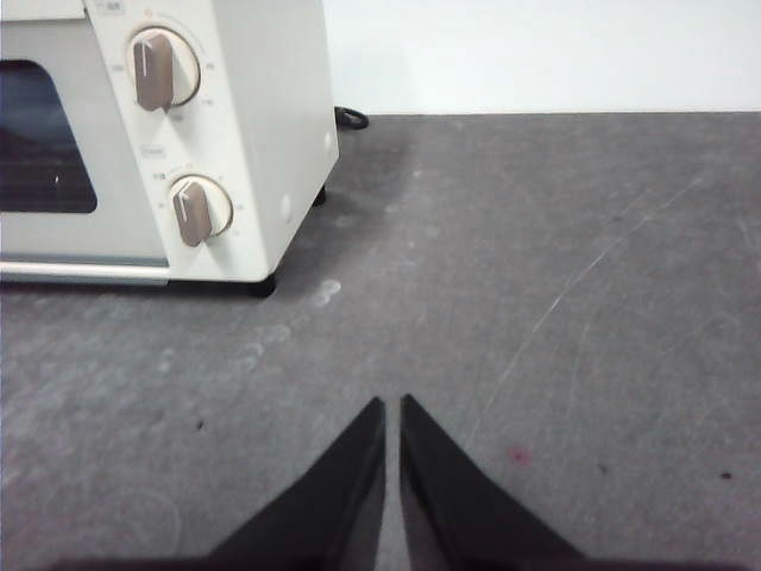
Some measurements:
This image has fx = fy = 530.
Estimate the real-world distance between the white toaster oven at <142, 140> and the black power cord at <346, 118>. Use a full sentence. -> From the white toaster oven at <142, 140> to the black power cord at <346, 118> it is 407 mm.
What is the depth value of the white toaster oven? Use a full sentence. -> Looking through the camera, the white toaster oven is about 288 mm away.
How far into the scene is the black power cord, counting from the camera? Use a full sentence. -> The range from the camera to the black power cord is 666 mm.
